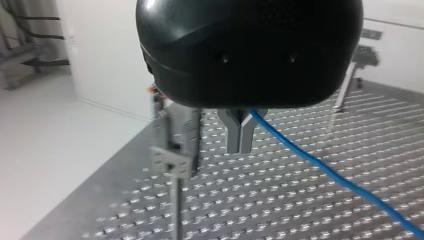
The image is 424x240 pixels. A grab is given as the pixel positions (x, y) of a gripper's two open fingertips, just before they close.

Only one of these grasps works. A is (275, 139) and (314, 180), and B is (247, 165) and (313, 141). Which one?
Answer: A

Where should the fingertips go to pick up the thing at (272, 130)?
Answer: [[251, 129], [318, 175]]

